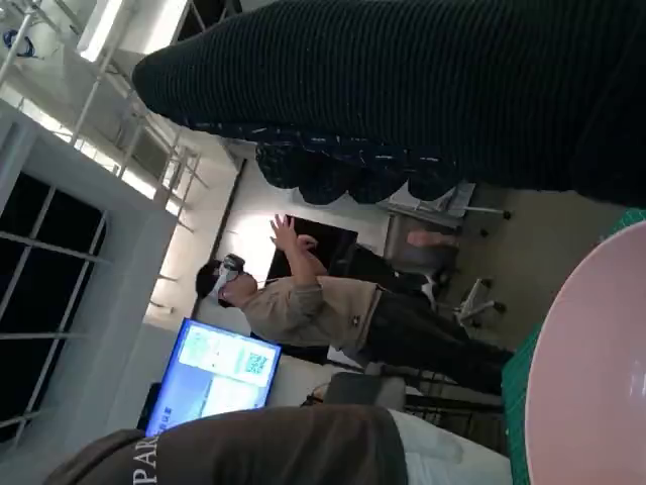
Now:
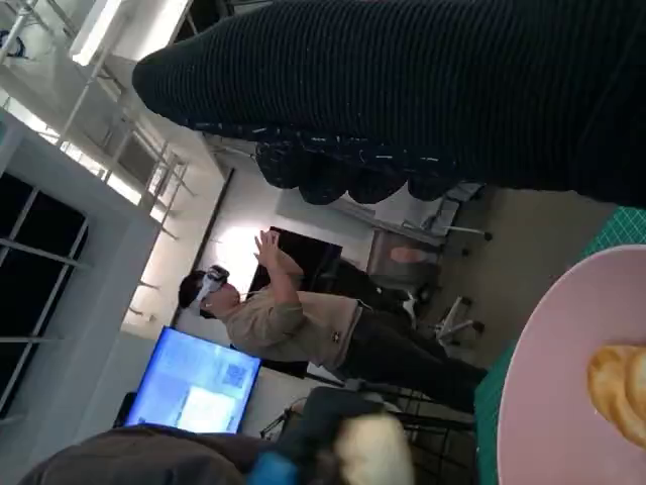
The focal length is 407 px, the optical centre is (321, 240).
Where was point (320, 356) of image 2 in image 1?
[340, 339]
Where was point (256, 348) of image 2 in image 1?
[278, 332]
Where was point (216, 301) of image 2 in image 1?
[234, 289]
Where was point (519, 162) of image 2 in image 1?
on the gripper
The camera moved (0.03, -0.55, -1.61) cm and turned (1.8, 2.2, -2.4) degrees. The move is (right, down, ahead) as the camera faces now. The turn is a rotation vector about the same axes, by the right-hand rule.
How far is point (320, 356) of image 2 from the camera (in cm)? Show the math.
Same point in image 1: (340, 339)
Lens distortion: small
Corrected for the turn = (340, 339) rotated by (-1.8, -2.2, 2.4) degrees = (320, 353)
Parallax in y = 353 − 356 = -3 px, too small to triangulate
Depth by eye ≈ 146.5 cm
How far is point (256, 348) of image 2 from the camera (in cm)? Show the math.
Same point in image 1: (278, 332)
Lens distortion: small
Corrected for the turn = (278, 332) rotated by (-1.8, -2.2, 2.4) degrees = (258, 344)
Parallax in y = 344 − 348 = -4 px, too small to triangulate
Depth by eye ≈ 149.0 cm
